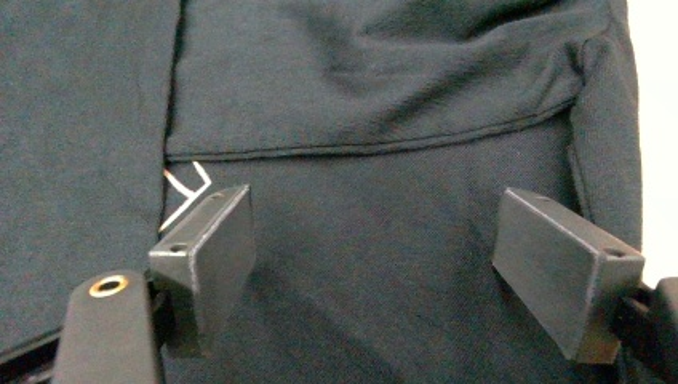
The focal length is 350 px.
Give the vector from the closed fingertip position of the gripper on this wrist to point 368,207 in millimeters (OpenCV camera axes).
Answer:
(1, -1, 2)

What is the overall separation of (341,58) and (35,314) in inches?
5.19

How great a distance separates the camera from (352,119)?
12.6 cm

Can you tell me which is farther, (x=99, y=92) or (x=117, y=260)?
(x=99, y=92)

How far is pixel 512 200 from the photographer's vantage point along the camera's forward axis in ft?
0.263

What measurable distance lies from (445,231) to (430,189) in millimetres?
15

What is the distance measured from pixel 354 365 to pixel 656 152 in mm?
128

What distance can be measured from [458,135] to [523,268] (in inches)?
2.36

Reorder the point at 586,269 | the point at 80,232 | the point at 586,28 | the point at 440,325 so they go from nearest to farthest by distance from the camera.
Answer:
the point at 586,269
the point at 440,325
the point at 80,232
the point at 586,28

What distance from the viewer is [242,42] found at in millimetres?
160

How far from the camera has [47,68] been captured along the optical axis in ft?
0.530

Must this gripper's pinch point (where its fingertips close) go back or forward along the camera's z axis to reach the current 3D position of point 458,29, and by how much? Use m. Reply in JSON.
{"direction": "forward", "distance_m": 0.028}

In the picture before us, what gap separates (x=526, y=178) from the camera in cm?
11.5

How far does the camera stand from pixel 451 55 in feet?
0.429

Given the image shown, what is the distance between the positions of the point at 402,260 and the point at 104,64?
0.160m

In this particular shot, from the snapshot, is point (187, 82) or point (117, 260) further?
point (187, 82)

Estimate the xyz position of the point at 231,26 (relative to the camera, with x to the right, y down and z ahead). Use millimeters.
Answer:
(-52, -80, 167)

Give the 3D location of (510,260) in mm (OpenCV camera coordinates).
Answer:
(41, 16, 82)

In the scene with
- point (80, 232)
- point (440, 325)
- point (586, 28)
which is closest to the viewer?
point (440, 325)

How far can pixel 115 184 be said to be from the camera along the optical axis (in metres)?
0.126

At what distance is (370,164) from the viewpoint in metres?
0.123

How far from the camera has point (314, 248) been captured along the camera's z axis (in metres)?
0.109

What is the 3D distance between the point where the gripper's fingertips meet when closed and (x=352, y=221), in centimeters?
0.5

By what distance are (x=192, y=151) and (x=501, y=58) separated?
0.123 meters

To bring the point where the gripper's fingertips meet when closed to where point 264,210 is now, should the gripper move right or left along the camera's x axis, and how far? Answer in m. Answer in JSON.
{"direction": "left", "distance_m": 0.034}

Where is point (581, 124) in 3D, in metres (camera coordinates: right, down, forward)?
(0.082, -0.023, 0.116)

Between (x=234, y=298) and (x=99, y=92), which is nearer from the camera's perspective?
(x=234, y=298)
